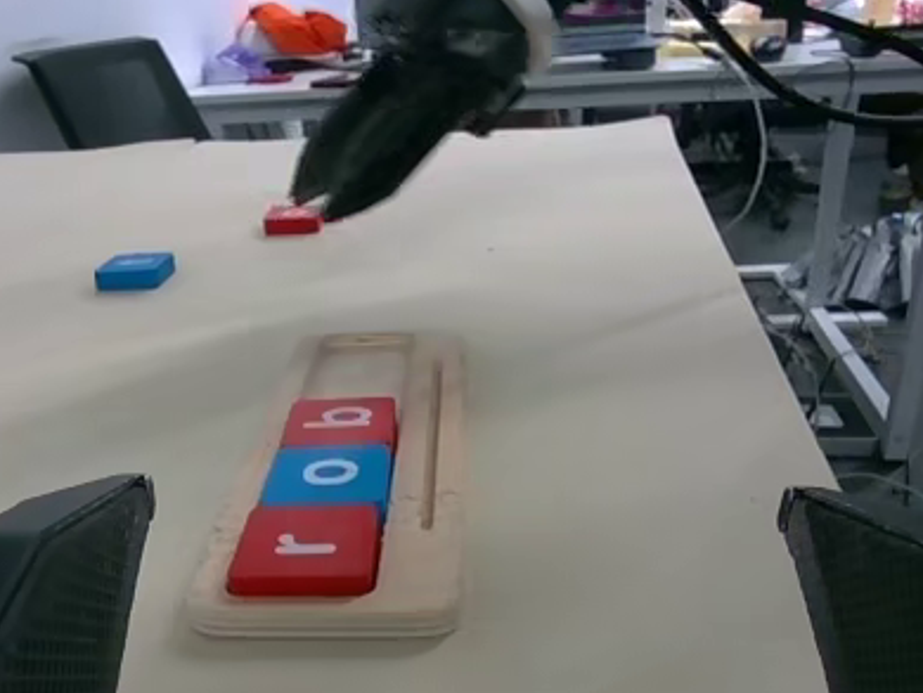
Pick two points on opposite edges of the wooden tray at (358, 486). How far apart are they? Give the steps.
Actual size ≈ 6.0 cm
Edge pixels: (235, 486), (465, 486)
Size in pixels = 465 − 235 = 230 px
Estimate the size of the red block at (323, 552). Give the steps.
Actual size ≈ 3.2 cm
Edge pixels: (235, 552), (379, 552)
Size in pixels = 379 − 235 = 144 px
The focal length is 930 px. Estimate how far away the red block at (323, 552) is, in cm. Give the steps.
Distance = focal length × actual size / size in pixels = 930 × 3.2 / 144 = 20.7 cm
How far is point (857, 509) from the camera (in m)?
0.087
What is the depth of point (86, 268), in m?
0.472
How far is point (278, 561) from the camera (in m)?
0.201
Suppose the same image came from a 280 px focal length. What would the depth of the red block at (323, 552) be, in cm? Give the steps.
Distance = focal length × actual size / size in pixels = 280 × 3.2 / 144 = 6.2 cm
